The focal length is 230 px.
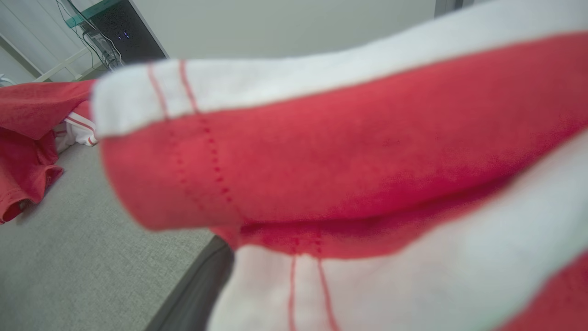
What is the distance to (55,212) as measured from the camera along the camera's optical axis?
234 millimetres

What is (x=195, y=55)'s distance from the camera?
0.815 m

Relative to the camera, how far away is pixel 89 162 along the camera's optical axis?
0.904ft

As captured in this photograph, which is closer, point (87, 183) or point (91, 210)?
point (91, 210)

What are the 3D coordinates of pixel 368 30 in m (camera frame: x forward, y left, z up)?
(0.504, -0.168, 0.346)

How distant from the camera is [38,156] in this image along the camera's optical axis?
1.003 ft

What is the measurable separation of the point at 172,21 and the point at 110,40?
901mm

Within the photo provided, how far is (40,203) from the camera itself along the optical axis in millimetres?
257

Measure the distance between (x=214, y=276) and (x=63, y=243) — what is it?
0.747 feet

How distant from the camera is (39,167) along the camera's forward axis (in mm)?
293

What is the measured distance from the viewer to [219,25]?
0.685 metres

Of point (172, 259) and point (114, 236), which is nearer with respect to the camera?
point (172, 259)

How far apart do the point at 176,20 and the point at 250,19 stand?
31.7 cm

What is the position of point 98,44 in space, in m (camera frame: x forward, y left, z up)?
(1.305, 1.173, 0.837)

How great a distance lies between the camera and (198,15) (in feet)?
2.274

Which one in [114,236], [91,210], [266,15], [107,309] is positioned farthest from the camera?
[266,15]

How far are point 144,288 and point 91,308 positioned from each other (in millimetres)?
48

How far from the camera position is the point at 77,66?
1.708 meters

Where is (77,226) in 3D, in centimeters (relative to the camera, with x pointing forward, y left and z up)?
(20.4, 20.2, -4.0)

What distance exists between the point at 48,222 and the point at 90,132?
0.149 metres

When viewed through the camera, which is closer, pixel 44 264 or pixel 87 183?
pixel 44 264

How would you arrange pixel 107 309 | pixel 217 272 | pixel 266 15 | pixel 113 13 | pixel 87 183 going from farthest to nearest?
pixel 113 13 > pixel 266 15 > pixel 87 183 > pixel 107 309 > pixel 217 272

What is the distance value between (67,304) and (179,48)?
0.955 m
